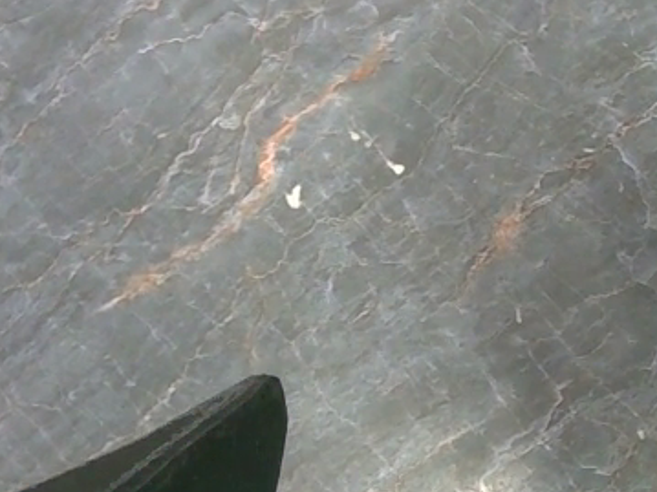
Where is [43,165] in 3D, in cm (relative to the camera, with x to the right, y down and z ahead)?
(-12.7, -3.6, 40.6)

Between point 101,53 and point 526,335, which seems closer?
point 526,335

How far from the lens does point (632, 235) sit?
0.32 meters

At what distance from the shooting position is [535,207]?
13.26 inches

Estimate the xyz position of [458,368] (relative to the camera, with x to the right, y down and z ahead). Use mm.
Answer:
(55, 52, 335)

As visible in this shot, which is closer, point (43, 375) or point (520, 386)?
point (520, 386)

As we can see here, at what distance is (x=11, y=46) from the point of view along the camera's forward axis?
422 mm

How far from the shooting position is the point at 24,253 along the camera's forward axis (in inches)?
15.80

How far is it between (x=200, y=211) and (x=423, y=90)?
11.4 centimetres

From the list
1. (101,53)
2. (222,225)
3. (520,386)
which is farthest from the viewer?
(101,53)

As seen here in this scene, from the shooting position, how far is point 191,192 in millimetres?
383

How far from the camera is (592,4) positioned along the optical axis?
0.34 meters

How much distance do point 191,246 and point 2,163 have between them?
100 millimetres

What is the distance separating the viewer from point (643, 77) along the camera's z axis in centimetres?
33.3

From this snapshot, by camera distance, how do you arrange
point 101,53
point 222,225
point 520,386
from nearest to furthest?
point 520,386
point 222,225
point 101,53

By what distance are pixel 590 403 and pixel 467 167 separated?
0.12 m

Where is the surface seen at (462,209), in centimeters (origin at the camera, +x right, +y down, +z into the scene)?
(5.9, -1.6, 34.6)

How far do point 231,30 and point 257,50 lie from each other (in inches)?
0.63

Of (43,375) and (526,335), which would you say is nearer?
(526,335)

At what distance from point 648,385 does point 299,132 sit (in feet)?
0.63

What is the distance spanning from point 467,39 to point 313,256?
12.0cm

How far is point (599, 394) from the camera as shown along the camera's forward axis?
316 millimetres

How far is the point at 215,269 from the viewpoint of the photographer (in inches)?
14.72
